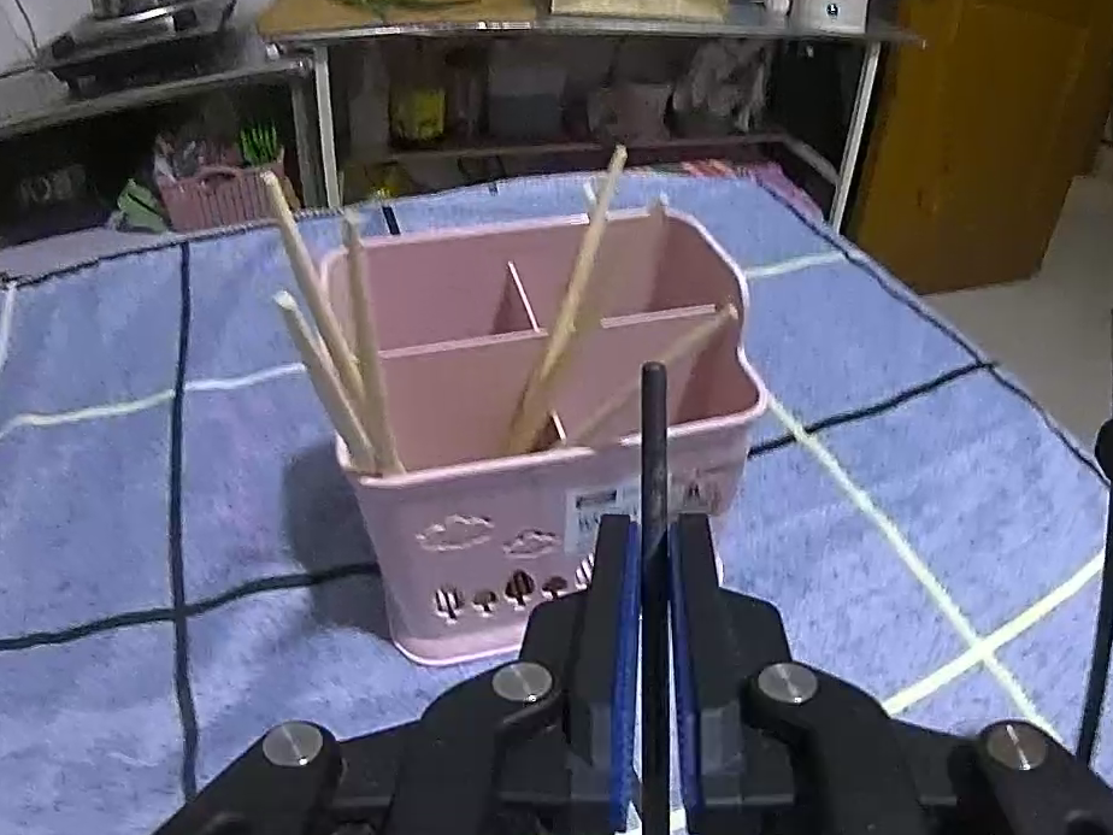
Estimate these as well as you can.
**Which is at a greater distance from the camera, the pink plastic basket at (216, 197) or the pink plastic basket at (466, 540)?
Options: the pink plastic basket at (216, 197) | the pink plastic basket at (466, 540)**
the pink plastic basket at (216, 197)

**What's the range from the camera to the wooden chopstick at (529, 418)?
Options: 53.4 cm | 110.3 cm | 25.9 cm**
25.9 cm

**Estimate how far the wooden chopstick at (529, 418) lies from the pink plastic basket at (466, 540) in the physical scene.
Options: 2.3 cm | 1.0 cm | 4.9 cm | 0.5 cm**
4.9 cm

